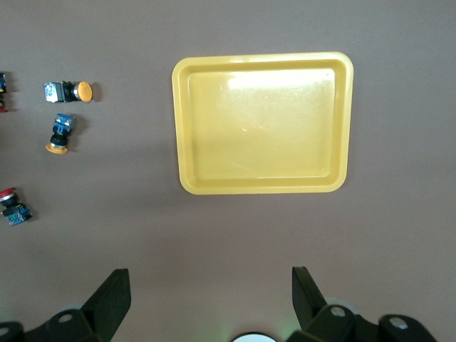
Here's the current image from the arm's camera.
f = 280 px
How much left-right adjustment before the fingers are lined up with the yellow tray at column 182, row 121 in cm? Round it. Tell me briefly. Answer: 8 centimeters to the left, more or less.
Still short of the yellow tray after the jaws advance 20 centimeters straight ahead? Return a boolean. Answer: true
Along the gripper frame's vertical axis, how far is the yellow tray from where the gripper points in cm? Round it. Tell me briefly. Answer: It's 11 centimeters up.
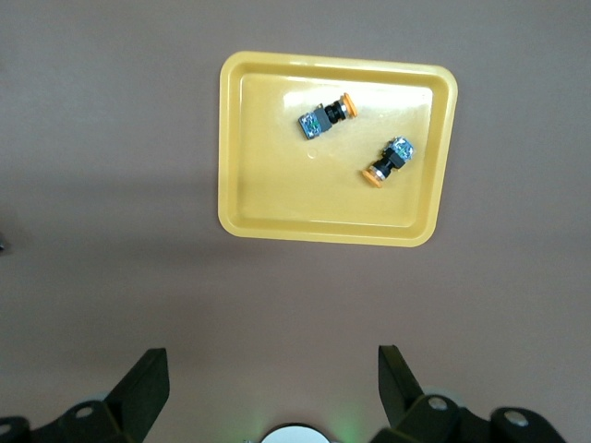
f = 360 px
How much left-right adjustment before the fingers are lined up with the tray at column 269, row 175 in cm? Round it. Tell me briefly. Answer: 3 centimeters to the left, more or less.
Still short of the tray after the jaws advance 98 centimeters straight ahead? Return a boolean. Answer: false
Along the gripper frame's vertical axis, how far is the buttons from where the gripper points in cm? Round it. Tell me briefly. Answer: It's 17 centimeters up.
